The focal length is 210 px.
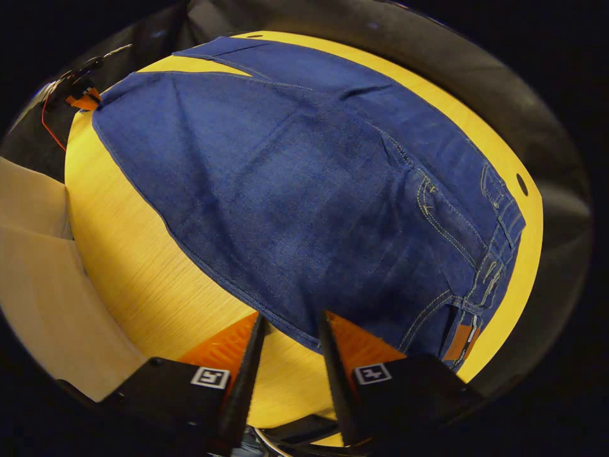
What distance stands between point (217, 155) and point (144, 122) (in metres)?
0.145

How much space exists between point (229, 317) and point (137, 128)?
0.259 meters

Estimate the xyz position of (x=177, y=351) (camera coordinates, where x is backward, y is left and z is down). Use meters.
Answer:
(-0.112, 0.100, 0.114)

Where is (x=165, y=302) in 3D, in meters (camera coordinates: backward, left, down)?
(-0.121, 0.107, 0.065)

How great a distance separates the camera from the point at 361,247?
139 millimetres

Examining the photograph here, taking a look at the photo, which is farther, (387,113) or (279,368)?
(387,113)

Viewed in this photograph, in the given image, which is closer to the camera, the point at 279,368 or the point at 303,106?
the point at 279,368

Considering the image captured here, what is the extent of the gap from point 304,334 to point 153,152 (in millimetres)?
224

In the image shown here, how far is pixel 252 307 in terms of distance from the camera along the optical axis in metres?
0.123

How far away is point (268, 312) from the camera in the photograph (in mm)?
123

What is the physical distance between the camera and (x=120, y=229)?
129 mm

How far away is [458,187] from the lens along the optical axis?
170 mm

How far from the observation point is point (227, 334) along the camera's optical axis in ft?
0.319

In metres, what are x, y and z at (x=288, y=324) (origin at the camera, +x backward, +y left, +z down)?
(-0.123, 0.010, 0.073)

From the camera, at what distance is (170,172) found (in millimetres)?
141

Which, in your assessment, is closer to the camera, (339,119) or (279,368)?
(279,368)

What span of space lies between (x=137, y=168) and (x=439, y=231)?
0.286 metres

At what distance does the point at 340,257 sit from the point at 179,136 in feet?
0.630

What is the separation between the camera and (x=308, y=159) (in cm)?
15.3

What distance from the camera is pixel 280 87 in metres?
0.178

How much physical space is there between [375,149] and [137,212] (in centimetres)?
22.0
